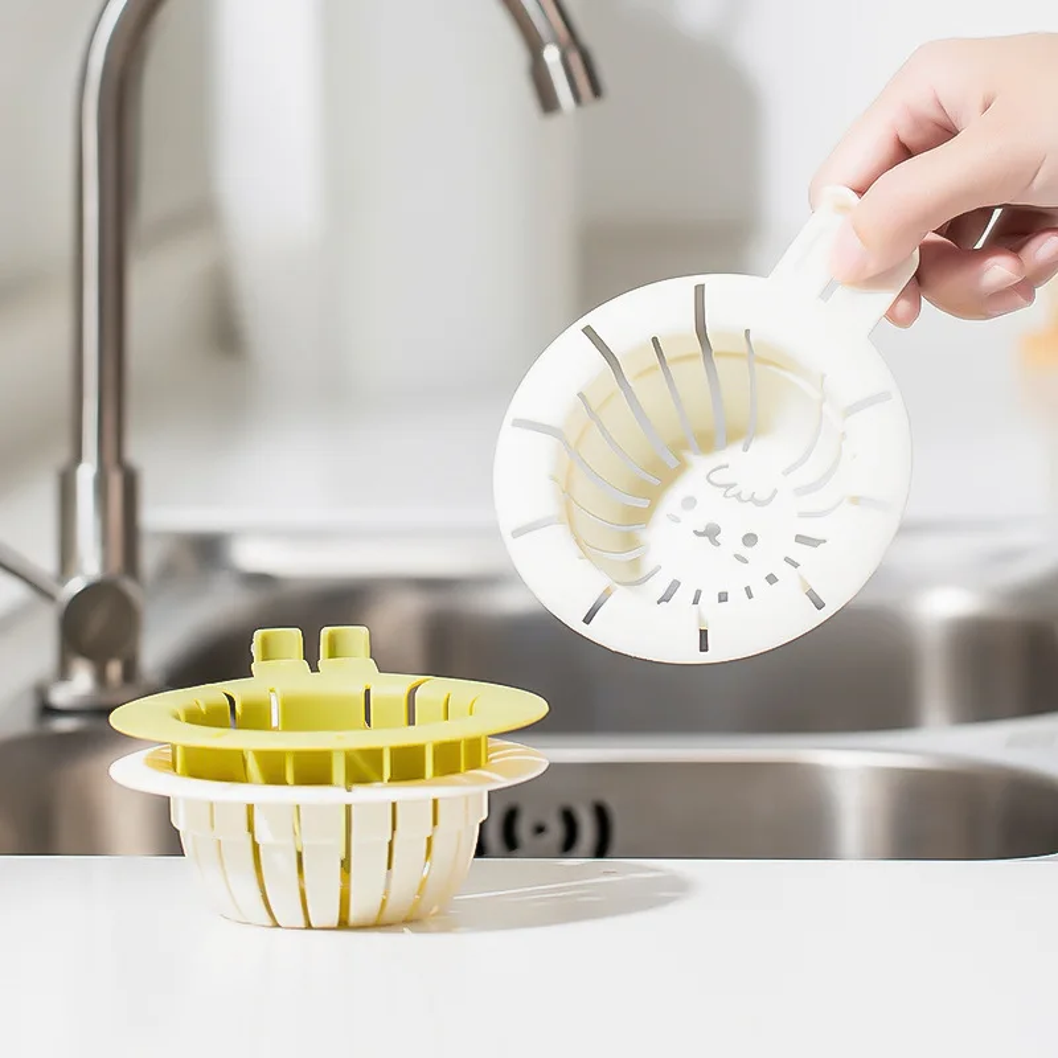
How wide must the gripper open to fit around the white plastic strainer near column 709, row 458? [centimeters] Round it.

The breadth of the white plastic strainer near column 709, row 458 is about 10 cm.

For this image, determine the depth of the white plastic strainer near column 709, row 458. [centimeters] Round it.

The camera is separated from the white plastic strainer near column 709, row 458 by 63 cm.

